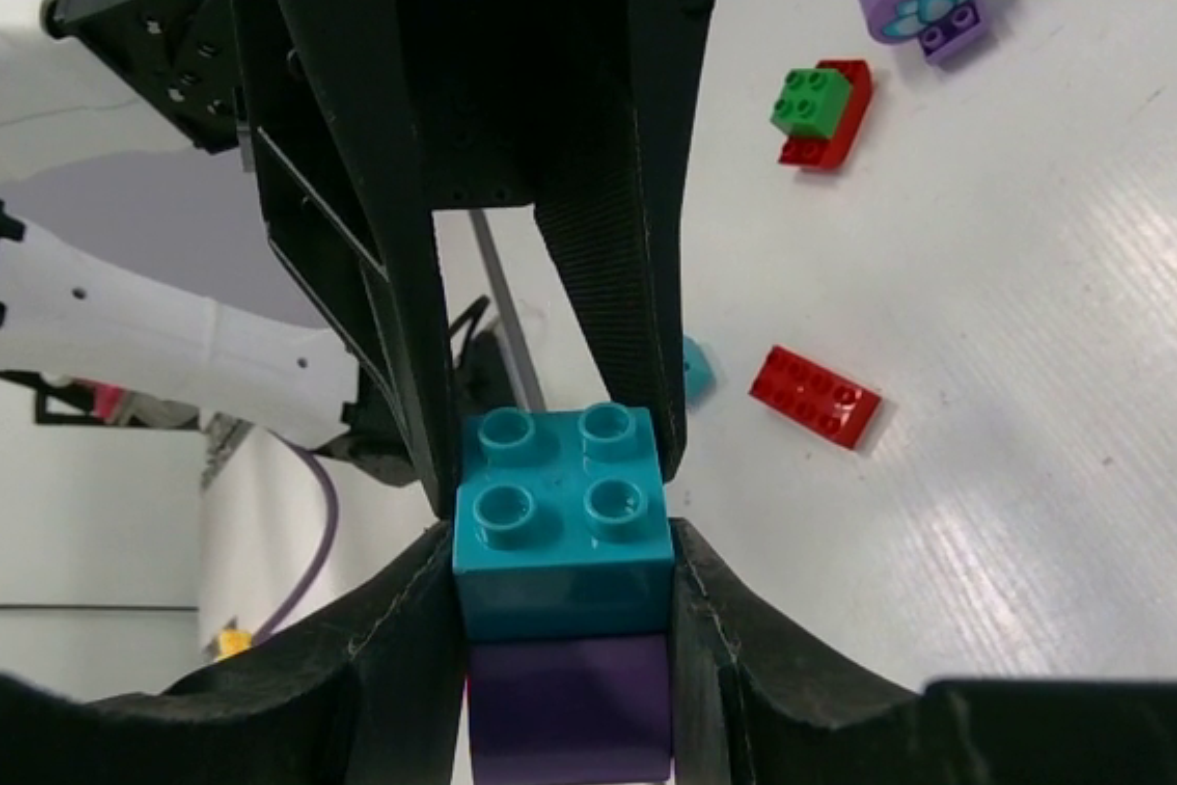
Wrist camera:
After turning this image a quarter turn counterclockwise, is the green brick at (812, 102) below or above the purple bottom brick at (571, 713)?
above
To crop this photo so the green brick at (812, 102) stays in but the purple bottom brick at (571, 713) is cut off, which side should I trim from, right or left?
left
